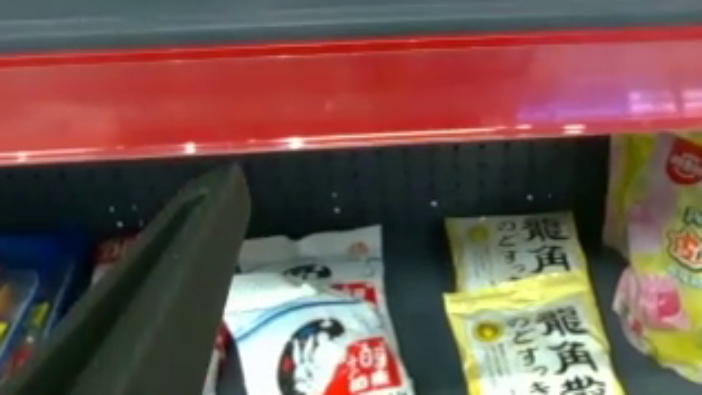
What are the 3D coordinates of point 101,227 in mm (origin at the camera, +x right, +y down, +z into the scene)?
(-220, 28, 703)

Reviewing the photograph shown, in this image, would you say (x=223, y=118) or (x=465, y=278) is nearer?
(x=223, y=118)

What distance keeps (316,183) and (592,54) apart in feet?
1.411

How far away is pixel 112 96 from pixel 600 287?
476 mm

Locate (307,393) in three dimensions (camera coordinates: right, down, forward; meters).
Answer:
(-0.030, 0.144, 0.538)

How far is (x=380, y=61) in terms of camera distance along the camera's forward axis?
24.9 centimetres

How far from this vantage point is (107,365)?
9.2cm

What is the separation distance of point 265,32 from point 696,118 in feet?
0.507

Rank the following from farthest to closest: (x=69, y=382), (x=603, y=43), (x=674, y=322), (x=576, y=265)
(x=576, y=265), (x=674, y=322), (x=603, y=43), (x=69, y=382)

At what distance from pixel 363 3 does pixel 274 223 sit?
447 mm

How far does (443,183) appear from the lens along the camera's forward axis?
0.652 m

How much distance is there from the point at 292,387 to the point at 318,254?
14.5cm

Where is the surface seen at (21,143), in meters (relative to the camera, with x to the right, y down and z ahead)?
(-0.109, -0.018, 0.268)

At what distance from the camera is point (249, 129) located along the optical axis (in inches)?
10.22

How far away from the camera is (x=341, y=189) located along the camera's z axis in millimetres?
663

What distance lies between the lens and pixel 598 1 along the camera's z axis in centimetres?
24.9

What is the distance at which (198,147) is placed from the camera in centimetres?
26.3

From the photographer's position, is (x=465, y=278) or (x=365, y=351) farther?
(x=465, y=278)

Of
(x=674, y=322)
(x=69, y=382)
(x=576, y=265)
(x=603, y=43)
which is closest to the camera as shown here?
(x=69, y=382)

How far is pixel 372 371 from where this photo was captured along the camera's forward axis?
0.529 m

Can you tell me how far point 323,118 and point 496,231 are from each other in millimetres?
425

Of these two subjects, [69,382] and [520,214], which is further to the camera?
[520,214]

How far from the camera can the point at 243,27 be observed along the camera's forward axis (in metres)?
0.256
